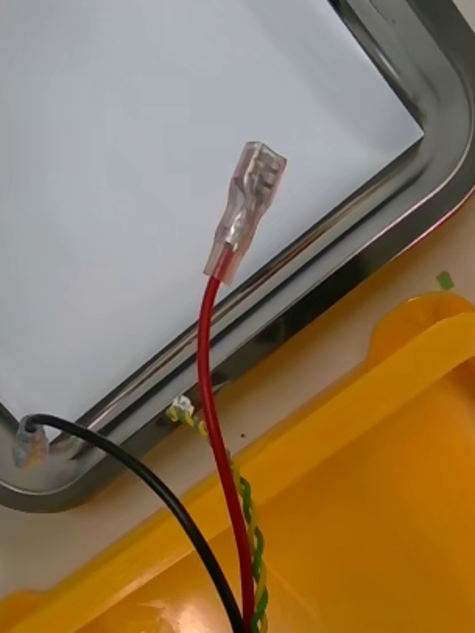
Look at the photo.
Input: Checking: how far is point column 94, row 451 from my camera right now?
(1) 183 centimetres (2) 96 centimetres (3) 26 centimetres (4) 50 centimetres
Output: (3) 26 centimetres
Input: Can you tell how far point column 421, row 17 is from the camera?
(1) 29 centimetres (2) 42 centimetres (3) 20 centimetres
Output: (3) 20 centimetres
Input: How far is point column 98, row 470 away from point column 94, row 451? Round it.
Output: 1 centimetre.
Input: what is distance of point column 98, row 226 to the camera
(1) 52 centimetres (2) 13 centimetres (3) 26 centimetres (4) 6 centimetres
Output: (3) 26 centimetres
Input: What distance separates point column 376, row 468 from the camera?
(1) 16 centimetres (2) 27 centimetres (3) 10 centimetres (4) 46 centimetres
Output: (2) 27 centimetres
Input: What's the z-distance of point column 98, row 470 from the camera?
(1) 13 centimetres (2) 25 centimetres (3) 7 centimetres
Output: (2) 25 centimetres
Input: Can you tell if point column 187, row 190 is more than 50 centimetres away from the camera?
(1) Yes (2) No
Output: (2) No
